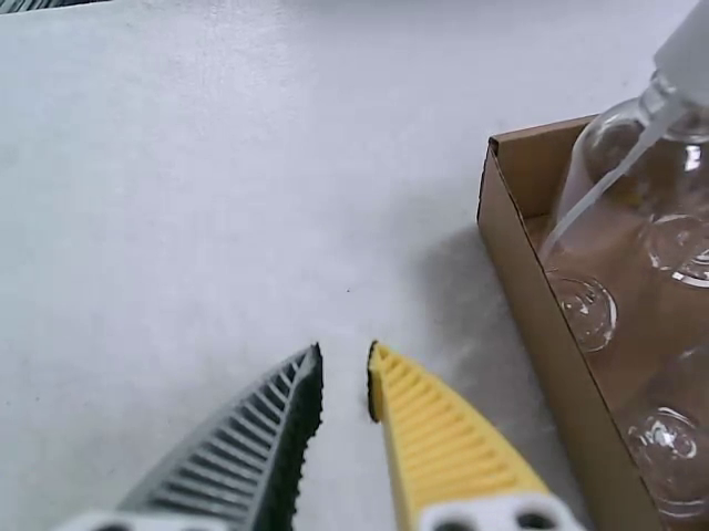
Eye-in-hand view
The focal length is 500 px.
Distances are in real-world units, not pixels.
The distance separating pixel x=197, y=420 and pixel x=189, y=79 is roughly 208 mm.
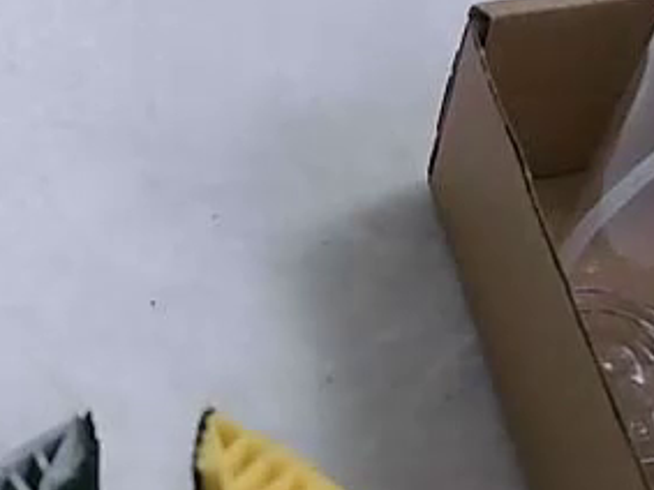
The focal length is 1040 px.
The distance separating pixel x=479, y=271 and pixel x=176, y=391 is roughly 63 mm.
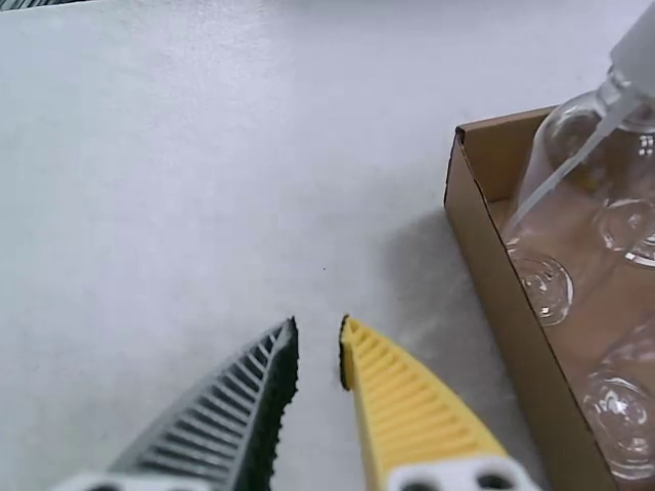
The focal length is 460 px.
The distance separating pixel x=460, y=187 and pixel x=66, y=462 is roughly 191 mm.
